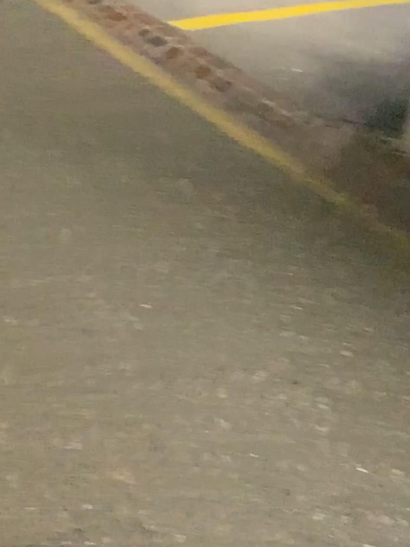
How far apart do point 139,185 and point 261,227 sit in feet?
1.61

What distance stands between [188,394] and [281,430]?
0.26m

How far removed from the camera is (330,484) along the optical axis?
2.06 m

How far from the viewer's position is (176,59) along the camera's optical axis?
4.54 meters

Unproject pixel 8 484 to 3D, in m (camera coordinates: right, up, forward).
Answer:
(-0.41, -0.44, 1.90)

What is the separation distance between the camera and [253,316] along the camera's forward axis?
103 inches

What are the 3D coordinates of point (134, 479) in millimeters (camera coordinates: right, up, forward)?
(-152, -454, 1971)

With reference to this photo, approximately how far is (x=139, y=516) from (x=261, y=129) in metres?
2.42

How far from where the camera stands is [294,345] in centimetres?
252

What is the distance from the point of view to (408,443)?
7.30 feet

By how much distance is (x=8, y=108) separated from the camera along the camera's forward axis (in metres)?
3.66

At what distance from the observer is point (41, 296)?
99.4 inches

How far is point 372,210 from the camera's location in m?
3.40

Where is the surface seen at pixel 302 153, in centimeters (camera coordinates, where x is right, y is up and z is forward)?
(43, 53, 380)

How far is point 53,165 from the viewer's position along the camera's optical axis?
3273mm
